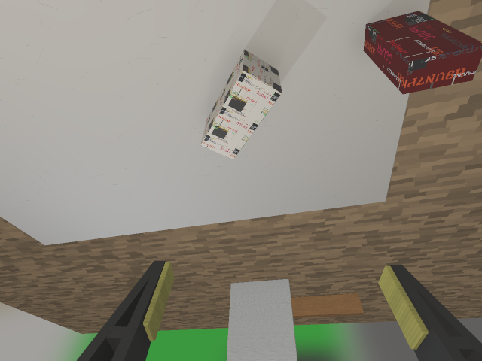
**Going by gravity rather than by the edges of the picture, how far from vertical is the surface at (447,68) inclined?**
about 90 deg

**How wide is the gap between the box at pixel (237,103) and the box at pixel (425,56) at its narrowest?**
about 146 mm

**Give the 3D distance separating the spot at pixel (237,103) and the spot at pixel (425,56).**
about 249 mm

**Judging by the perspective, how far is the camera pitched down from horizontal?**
about 45 deg

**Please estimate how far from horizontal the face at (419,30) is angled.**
about 90 deg

